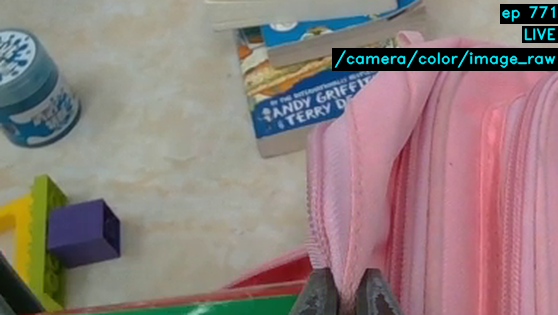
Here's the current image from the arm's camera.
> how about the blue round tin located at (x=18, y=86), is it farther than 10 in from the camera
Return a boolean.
true
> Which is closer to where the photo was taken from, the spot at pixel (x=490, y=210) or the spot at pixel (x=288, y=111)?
the spot at pixel (x=490, y=210)
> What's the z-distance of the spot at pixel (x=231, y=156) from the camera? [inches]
19.8 in
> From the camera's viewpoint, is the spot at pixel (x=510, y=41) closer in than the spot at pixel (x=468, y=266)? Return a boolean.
false
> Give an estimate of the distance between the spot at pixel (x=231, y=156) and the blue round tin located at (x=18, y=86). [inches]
6.4 in
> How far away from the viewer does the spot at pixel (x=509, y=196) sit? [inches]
7.3 in
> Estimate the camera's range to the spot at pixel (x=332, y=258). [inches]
5.5 in
